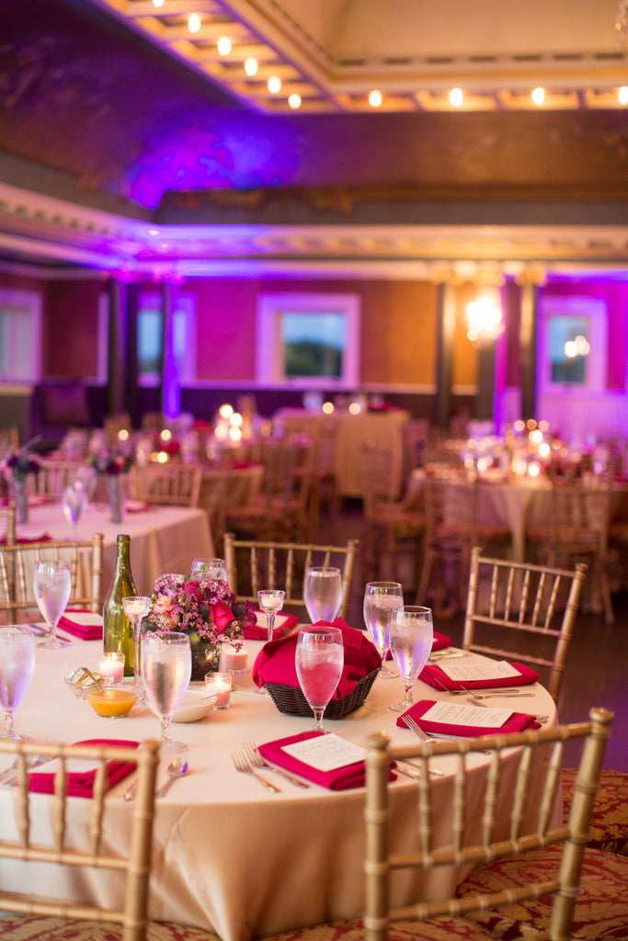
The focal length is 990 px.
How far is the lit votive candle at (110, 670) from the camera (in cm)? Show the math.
Endpoints: (113, 651), (113, 683)
Physical size ≈ 6.8 cm
Size in pixels = 683 - 651 = 32 px
Depth = focal length × physical size / size in pixels = 990 × 6.8 / 32 = 210.4 cm
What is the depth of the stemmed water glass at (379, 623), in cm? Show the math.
Endpoints: (389, 582), (382, 678)
Physical size ≈ 21.0 cm
Size in pixels = √((389 - 382)² + (678 - 582)²) = 96 px
Depth = focal length × physical size / size in pixels = 990 × 21.0 / 96 = 216.6 cm
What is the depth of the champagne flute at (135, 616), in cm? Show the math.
Endpoints: (138, 596), (138, 700)
Physical size ≈ 21.5 cm
Size in pixels = 700 - 596 = 104 px
Depth = focal length × physical size / size in pixels = 990 × 21.5 / 104 = 204.7 cm
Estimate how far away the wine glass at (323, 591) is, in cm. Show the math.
Endpoints: (323, 566), (323, 620)
Physical size ≈ 12.4 cm
Size in pixels = 620 - 566 = 54 px
Depth = focal length × physical size / size in pixels = 990 × 12.4 / 54 = 227.3 cm
